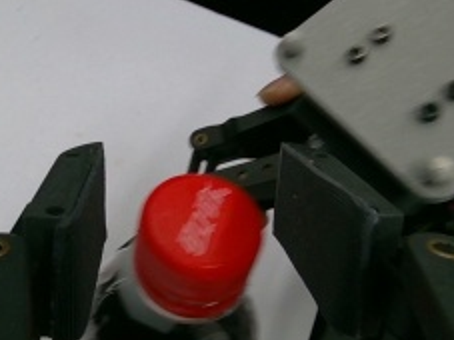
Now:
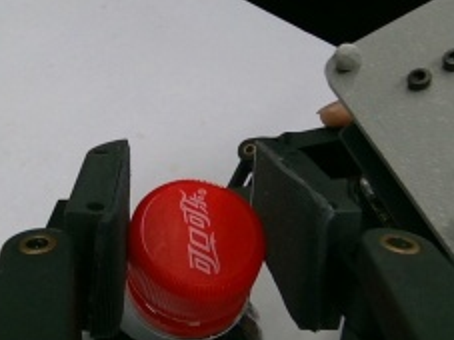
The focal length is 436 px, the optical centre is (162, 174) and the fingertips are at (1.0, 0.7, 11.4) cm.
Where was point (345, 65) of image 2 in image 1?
[292, 50]
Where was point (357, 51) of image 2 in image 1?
[300, 37]
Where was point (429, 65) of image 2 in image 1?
[361, 41]
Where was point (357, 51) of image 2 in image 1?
[300, 37]
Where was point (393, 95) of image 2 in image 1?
[338, 70]
